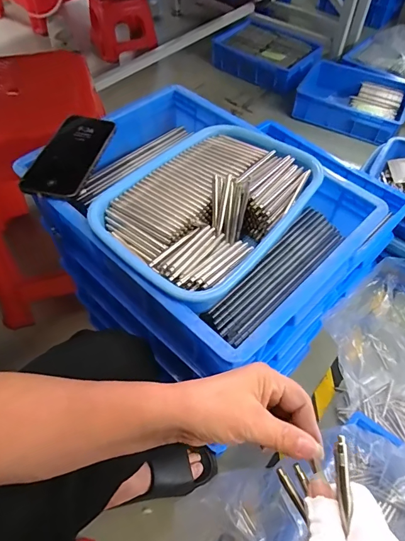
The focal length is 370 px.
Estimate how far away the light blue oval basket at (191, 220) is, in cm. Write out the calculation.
Edge pixels: (265, 135), (141, 276)
Actual size across the view ≈ 24.4 cm
Apparent size = √((265 − 141)² + (276 − 135)²) = 188 px
Distance from the camera = focal length × actual size / apparent size = 370 × 24.4 / 188 = 48.0 cm
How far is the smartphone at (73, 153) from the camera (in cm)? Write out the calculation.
Edge pixels: (99, 119), (42, 196)
Actual size across the view ≈ 12.9 cm
Apparent size = √((99 − 42)² + (196 − 119)²) = 96 px
Distance from the camera = focal length × actual size / apparent size = 370 × 12.9 / 96 = 49.7 cm
